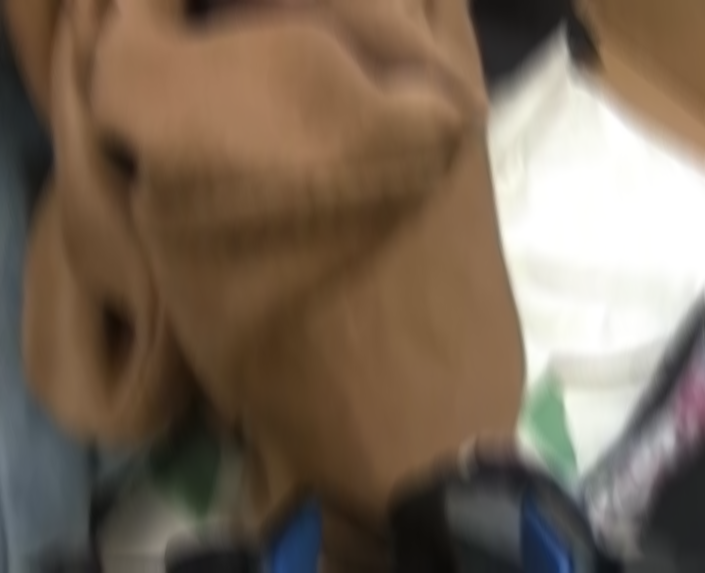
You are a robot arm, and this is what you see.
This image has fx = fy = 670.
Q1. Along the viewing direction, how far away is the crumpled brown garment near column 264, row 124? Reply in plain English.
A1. About 8.7 cm.

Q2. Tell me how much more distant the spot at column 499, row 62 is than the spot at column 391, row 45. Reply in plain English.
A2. Around 25.6 cm deeper.

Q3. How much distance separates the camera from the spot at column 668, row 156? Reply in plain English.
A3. It's 44.9 cm away.

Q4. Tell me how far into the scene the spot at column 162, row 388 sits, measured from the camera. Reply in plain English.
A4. Looks like 12.2 cm.

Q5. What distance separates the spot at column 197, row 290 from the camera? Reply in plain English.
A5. Close to 9.3 cm.

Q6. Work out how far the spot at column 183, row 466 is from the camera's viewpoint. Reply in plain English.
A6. Depth: 22.1 cm.

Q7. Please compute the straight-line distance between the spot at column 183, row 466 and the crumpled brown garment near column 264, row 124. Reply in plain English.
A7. Best guess: 16.4 cm.

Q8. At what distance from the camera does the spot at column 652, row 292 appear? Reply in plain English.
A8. Roughly 36.2 cm from the viewpoint.

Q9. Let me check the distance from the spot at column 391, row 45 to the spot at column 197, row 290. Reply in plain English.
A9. 4.7 cm or so.

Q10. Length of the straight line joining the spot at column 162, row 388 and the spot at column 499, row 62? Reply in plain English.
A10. Looks like 29.8 cm.

